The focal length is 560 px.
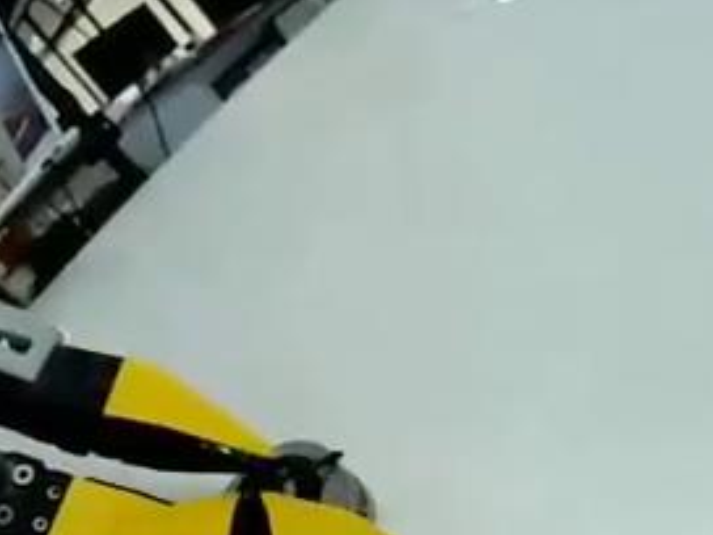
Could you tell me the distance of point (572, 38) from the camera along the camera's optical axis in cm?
28.3

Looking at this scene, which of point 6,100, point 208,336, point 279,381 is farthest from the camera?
point 6,100

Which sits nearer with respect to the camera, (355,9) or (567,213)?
(567,213)

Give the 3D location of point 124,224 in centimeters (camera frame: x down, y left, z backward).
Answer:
(-4.5, 24.9, -55.8)

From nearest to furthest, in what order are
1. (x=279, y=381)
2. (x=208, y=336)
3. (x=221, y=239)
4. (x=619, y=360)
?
(x=619, y=360) → (x=279, y=381) → (x=208, y=336) → (x=221, y=239)

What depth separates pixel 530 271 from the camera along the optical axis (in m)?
0.179

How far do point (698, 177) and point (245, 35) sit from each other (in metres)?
2.077

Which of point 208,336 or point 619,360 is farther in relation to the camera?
point 208,336

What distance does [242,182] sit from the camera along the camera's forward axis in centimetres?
42.3

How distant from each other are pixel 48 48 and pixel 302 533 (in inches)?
200.84

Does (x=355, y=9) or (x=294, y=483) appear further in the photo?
(x=355, y=9)

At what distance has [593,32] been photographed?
0.273m

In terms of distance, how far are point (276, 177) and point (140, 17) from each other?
8.103 feet

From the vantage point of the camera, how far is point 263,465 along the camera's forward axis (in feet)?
0.463

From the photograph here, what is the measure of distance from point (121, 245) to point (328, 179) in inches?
10.66

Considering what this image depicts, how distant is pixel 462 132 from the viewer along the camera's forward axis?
27.8 cm

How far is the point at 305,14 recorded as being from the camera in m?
2.094

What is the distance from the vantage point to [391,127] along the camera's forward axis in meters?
0.337

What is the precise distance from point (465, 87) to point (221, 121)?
1.383 feet

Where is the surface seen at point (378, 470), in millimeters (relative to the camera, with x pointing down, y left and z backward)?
(58, -8, -153)

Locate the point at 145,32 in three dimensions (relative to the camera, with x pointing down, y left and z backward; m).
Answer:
(-1.131, 0.988, -2.349)

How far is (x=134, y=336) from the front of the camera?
0.317 meters

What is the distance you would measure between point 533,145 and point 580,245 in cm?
7.3
